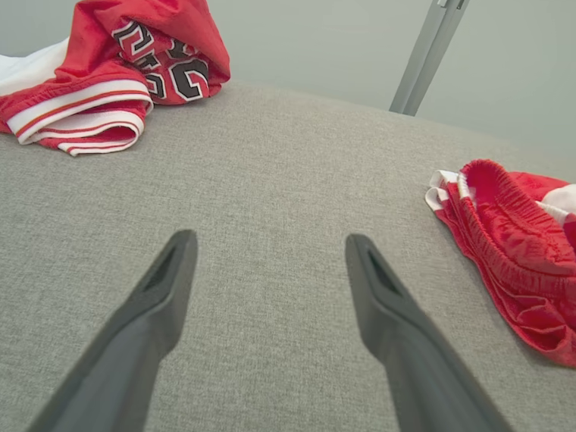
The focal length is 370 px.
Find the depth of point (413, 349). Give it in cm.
I'd say 7.0 centimetres.
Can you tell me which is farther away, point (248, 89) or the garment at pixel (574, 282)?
I think point (248, 89).
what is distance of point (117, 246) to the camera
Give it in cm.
Depth: 20.6 centimetres.
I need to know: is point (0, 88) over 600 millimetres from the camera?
no
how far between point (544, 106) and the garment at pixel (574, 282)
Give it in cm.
Roughly 73.1 centimetres in a straight line.
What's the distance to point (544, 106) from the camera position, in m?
Approximately 0.787 metres.
